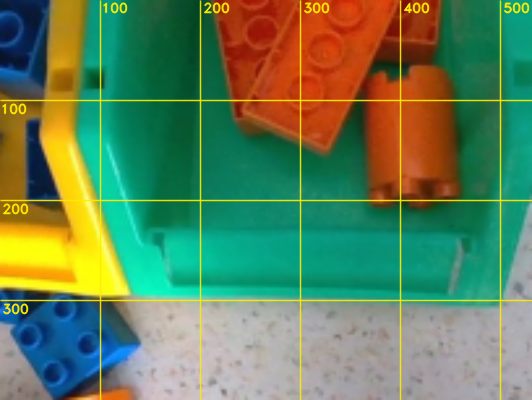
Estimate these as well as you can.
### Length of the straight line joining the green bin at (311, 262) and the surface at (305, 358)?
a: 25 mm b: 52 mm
b

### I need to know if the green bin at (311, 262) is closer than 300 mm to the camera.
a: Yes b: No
a

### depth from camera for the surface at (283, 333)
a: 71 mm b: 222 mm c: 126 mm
b

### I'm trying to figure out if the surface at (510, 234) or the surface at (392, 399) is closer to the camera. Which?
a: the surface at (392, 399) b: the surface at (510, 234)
b

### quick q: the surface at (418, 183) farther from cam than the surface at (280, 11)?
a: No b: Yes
a

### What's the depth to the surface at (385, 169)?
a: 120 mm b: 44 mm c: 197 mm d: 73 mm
c

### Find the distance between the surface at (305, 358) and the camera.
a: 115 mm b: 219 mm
b

